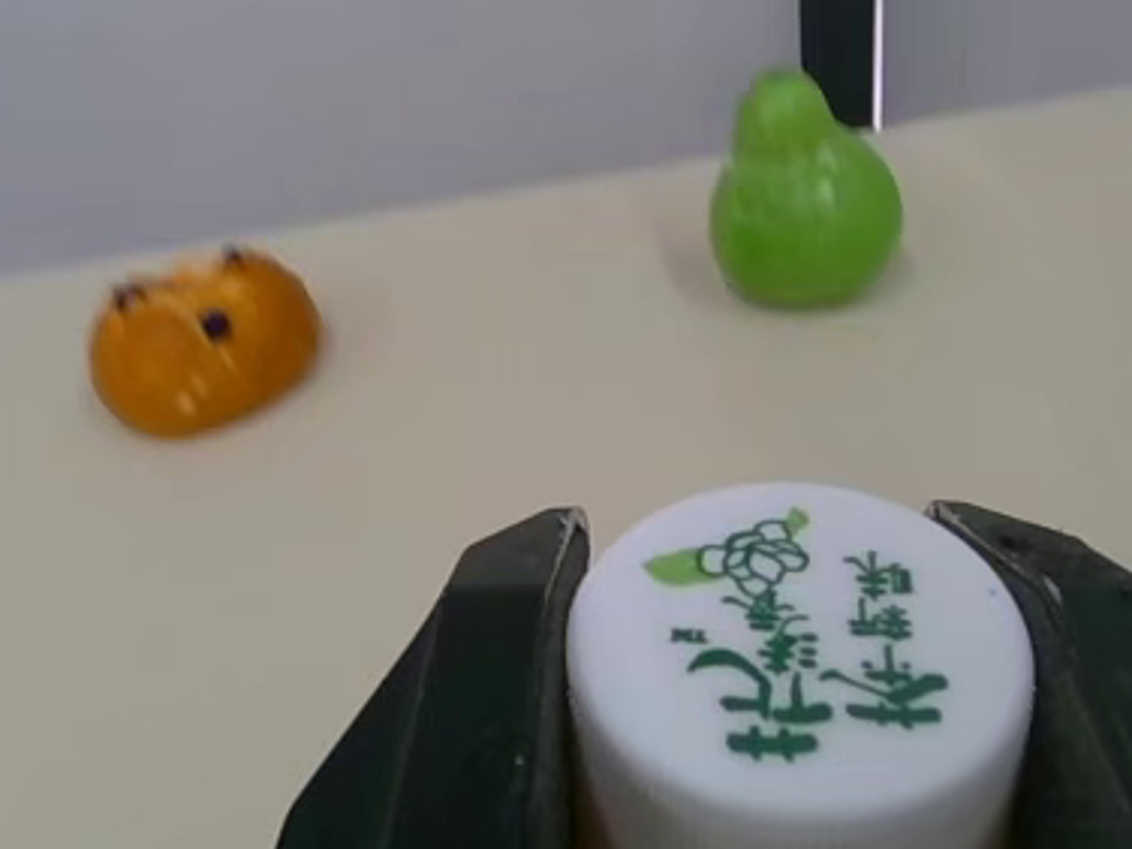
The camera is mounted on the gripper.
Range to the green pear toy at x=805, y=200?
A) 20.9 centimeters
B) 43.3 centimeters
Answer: B
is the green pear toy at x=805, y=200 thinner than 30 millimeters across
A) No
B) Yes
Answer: A
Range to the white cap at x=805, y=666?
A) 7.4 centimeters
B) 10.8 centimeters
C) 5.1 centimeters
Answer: A
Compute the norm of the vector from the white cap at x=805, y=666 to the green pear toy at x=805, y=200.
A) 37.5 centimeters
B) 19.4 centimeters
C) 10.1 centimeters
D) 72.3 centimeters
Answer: A
